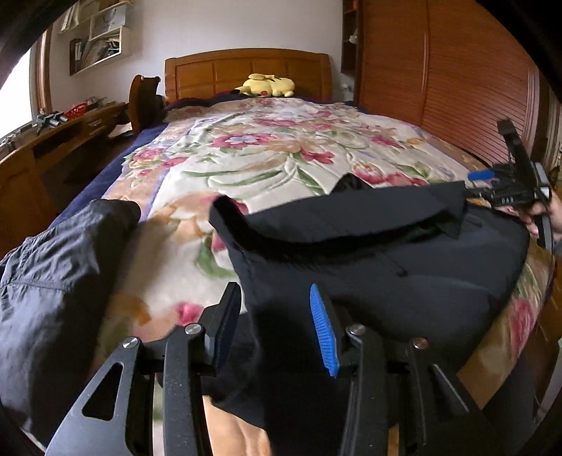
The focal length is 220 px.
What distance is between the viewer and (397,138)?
0.73m

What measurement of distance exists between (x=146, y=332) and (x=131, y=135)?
1.36 meters

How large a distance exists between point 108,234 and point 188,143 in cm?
52.5

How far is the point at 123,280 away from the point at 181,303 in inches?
3.51

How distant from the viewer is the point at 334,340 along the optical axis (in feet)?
0.23

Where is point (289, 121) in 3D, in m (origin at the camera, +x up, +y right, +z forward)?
(0.524, 0.069, 0.894)

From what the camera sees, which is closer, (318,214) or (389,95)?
(318,214)

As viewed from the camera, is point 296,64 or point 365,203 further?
point 296,64

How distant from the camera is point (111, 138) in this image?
3.273 feet

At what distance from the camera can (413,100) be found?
90.9 cm

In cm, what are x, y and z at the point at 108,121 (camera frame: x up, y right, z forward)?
(84.4, -121.8, 106.7)

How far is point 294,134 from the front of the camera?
68.4 centimetres

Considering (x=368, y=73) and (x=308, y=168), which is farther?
(x=368, y=73)

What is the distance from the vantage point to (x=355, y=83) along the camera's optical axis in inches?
52.85

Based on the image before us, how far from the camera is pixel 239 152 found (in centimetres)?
52.0

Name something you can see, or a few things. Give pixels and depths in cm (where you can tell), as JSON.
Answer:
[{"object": "wooden headboard", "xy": [245, 66], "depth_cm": 134.6}, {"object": "wooden desk", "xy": [52, 140]}, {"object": "yellow plush toy", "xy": [266, 86], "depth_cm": 130.8}, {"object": "black garment", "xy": [386, 259]}, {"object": "wooden wardrobe", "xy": [456, 77]}]

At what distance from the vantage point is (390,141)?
68.2 centimetres

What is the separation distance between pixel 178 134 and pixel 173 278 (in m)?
0.78
